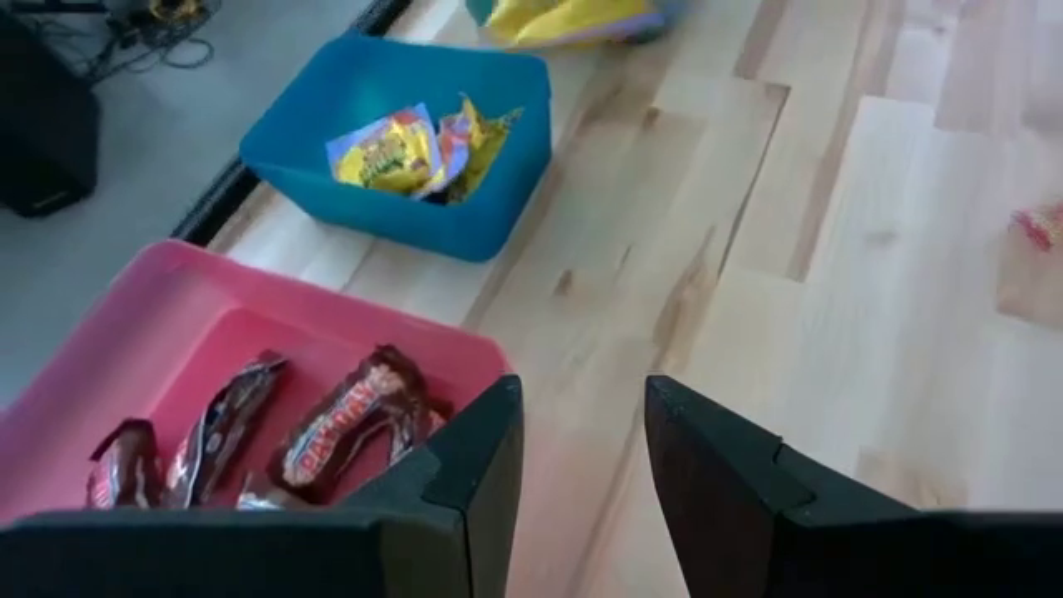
Input: To grasp the brown oblong candy bar at <377, 392>, what opening width is needed? Report lengths in centimeters.
Output: The real-world width of the brown oblong candy bar at <377, 392> is close to 3.2 centimeters.
Input: Give the 3D distance separating the brown oblong candy bar at <377, 392> and the dark brown candy bar at <230, 421>. Report lengths in centimeters.
Output: Going straight from the brown oblong candy bar at <377, 392> to the dark brown candy bar at <230, 421> covers 9.4 centimeters.
Input: Tell me how far into the scene the dark brown candy bar at <230, 421> sits, measured from the camera. Report lengths in centimeters.
Output: The camera sees the dark brown candy bar at <230, 421> at a depth of 30.4 centimeters.
Input: Let me know the length of the brown oblong candy bar at <377, 392>. Report lengths in centimeters.
Output: Judging from the image, the brown oblong candy bar at <377, 392> is about 9.1 centimeters long.
Input: What's the z-distance of the brown oblong candy bar at <377, 392> from the camera? Report lengths in centimeters.
Output: From the lens, the brown oblong candy bar at <377, 392> is about 28.5 centimeters away.
